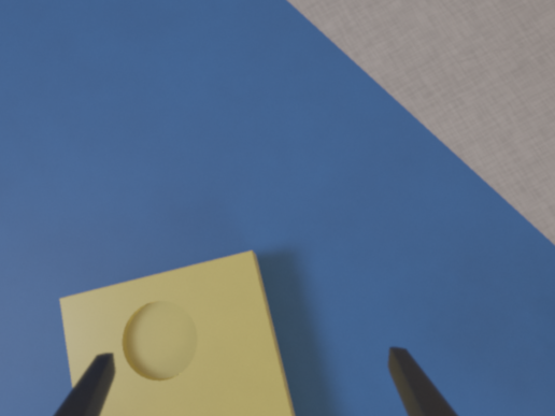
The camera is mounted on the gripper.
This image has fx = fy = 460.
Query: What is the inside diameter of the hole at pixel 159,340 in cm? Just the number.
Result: 4.1
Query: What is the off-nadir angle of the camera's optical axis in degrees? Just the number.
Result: 10
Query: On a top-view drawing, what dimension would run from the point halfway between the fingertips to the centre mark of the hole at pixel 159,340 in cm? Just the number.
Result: 5.8
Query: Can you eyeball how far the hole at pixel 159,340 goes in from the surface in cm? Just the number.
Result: 0.7
